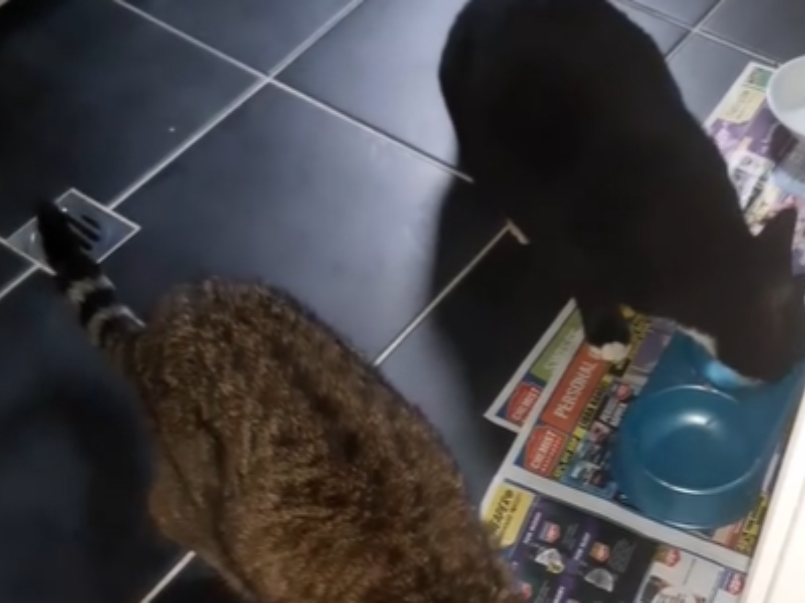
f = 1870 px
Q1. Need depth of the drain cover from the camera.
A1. 6.1 ft

